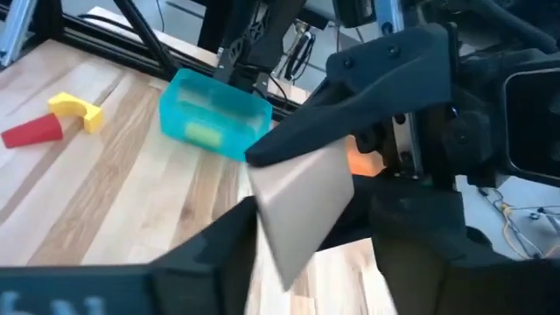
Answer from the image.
Of the two, the pale wood block near column 302, row 210 and the surface at column 264, row 53, the farther is the surface at column 264, row 53.
The depth of the surface at column 200, row 107 is 56.3cm.
From the look of it, the surface at column 232, row 238 is 7.1cm from the camera.
From the lens, the surface at column 255, row 279 is about 39.1cm away.
The photo places the surface at column 295, row 201 at a depth of 9.5cm.
Looking through the camera, the surface at column 138, row 46 is about 58.2cm away.
A string stretched from the surface at column 200, row 107 to the pale wood block near column 302, row 210 would measure 50.9cm.
In the real scene, the surface at column 295, row 201 and the surface at column 232, row 238 are separated by 3.0cm, point to point.
